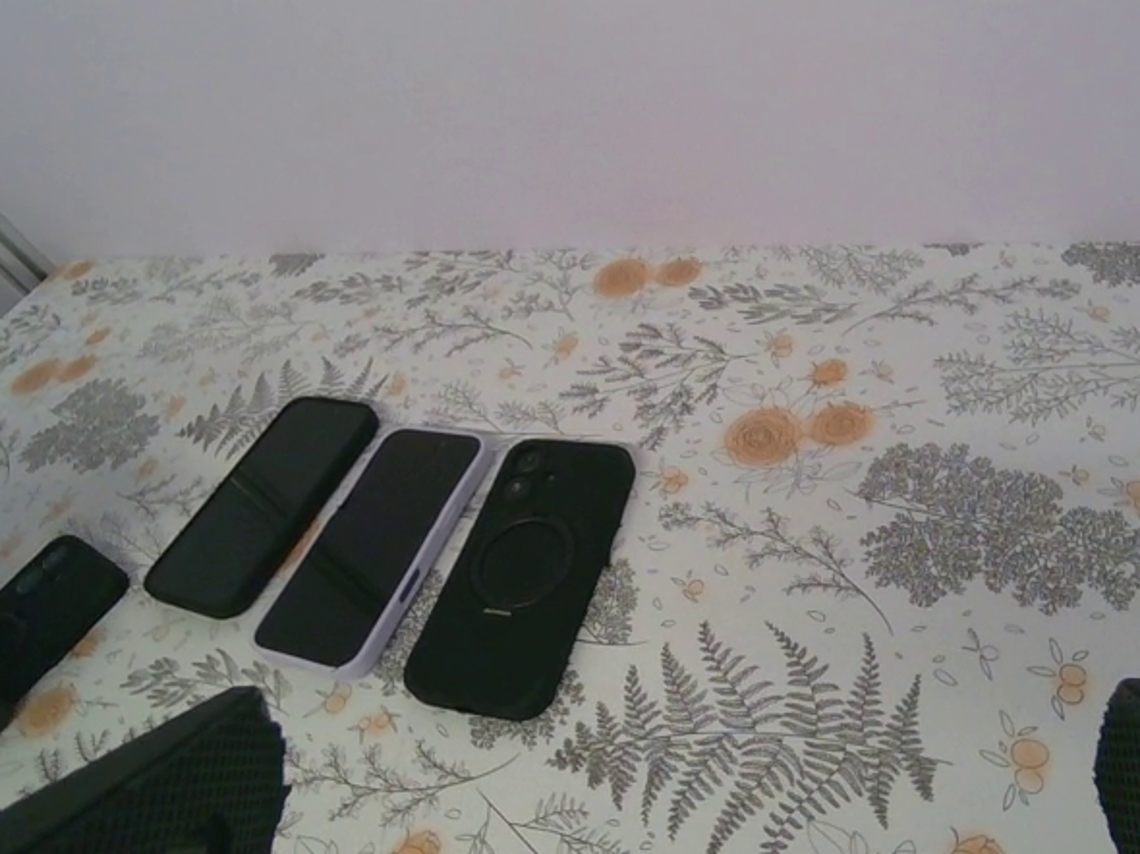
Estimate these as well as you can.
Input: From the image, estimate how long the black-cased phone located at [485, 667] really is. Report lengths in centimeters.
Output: 15.0 cm
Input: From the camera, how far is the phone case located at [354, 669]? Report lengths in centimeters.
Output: 39.4 cm
